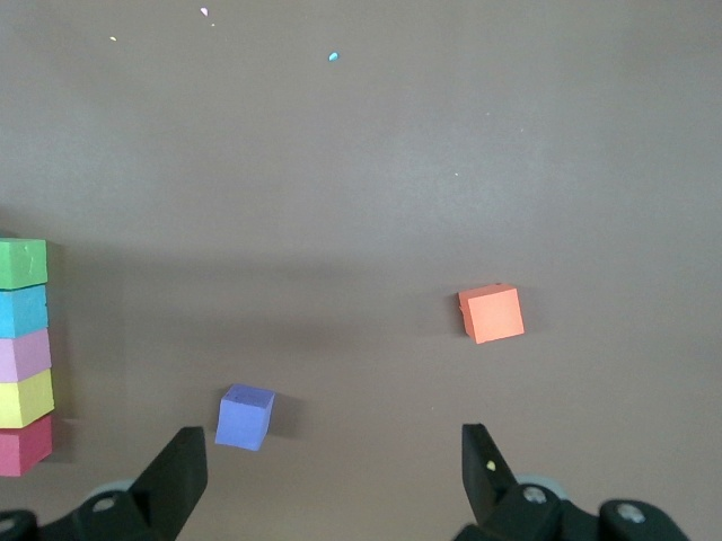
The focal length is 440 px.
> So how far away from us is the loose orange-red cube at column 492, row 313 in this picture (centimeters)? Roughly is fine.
54 cm
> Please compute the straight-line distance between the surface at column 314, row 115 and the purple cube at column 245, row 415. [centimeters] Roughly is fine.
40 cm
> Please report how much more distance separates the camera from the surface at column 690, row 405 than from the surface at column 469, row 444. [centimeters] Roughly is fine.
46 cm
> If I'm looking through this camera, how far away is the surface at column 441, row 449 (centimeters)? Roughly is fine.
63 cm
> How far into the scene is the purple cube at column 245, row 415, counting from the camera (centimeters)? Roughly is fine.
57 cm
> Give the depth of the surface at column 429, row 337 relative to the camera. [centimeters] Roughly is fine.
61 cm
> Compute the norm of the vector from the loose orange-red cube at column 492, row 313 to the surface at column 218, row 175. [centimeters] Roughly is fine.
40 cm
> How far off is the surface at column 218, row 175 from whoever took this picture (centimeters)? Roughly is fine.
59 cm
